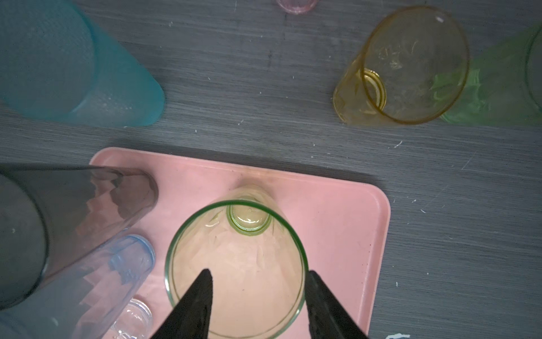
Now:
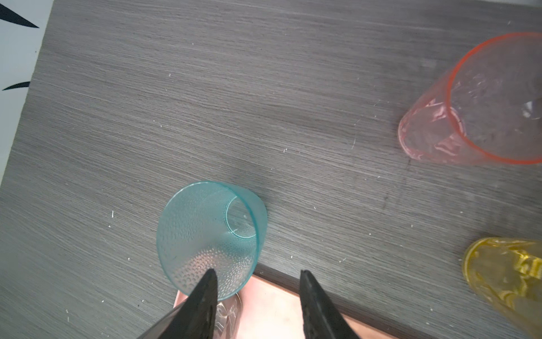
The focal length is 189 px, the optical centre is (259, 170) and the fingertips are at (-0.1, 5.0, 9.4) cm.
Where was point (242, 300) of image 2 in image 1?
[156, 182]
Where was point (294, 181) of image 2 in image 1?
[185, 56]
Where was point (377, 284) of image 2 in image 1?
[271, 135]
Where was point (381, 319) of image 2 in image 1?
[278, 164]
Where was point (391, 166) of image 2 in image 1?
[270, 24]
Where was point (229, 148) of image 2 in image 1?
[112, 31]
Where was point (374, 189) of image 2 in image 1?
[259, 49]
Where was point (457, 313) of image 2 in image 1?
[332, 142]
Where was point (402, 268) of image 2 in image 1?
[289, 116]
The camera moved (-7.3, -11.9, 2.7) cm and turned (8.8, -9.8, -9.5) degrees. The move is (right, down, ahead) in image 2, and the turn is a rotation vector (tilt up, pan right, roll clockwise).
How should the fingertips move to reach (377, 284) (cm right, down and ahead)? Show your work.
Same point in image 1: (271, 135)
Lens distortion: small, but non-square pixels can throw off triangulation
Estimated depth ≈ 21.3 cm
Right of the camera ≈ 13.3 cm
Down from the camera ≈ 12.0 cm
From the fingertips = (right, down, depth) - fingertips = (13.3, 12.0, 21.3) - (-0.1, 5.0, 9.4) = (13.4, 7.0, 11.9) cm
Between the fingers? no
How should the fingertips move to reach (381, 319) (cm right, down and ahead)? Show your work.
Same point in image 1: (278, 164)
Lens distortion: small, but non-square pixels can throw off triangulation
Estimated depth ≈ 21.0 cm
Right of the camera ≈ 13.7 cm
Down from the camera ≈ 15.5 cm
From the fingertips = (right, down, depth) - fingertips = (13.7, 15.5, 21.0) - (-0.1, 5.0, 9.4) = (13.8, 10.5, 11.6) cm
Between the fingers? no
